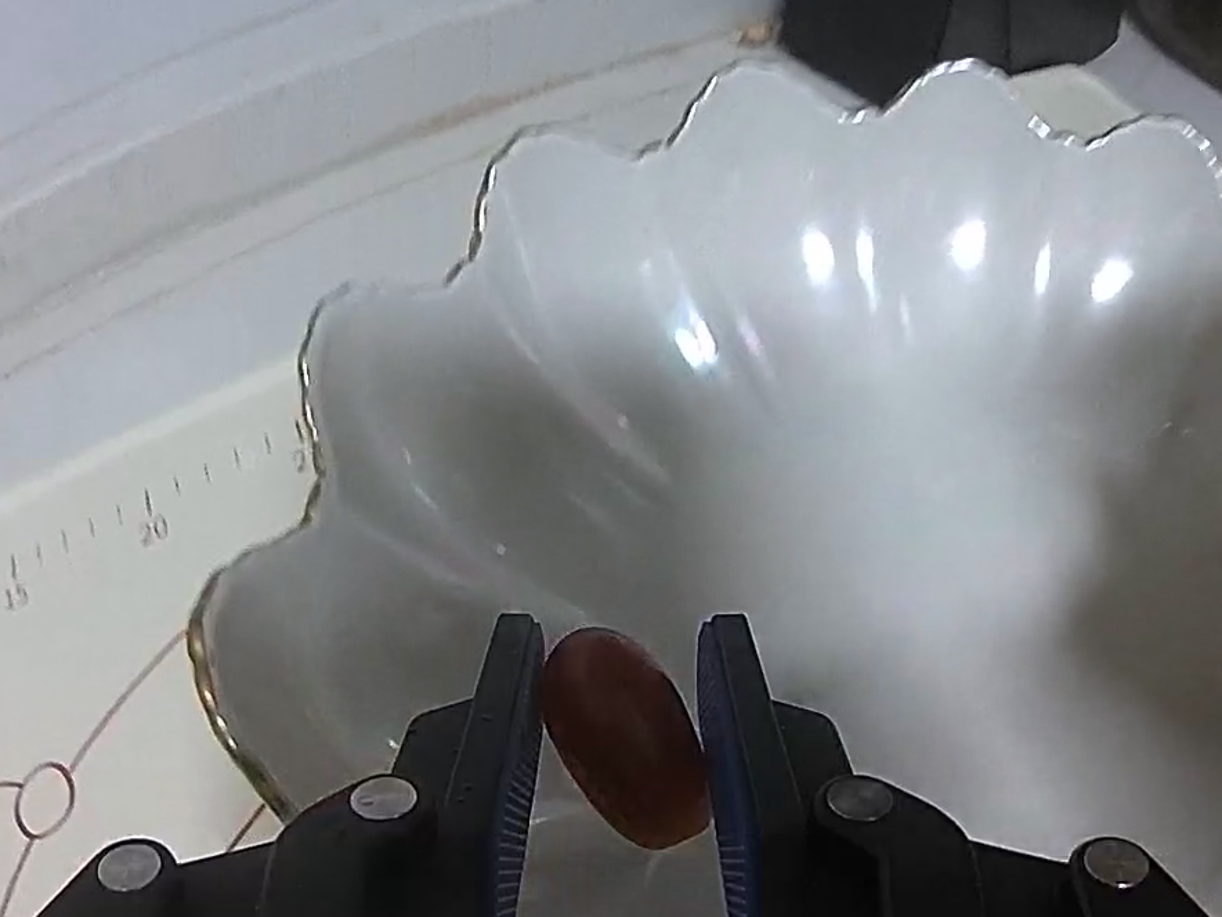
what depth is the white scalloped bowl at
208 mm
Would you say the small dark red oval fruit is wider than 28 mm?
no
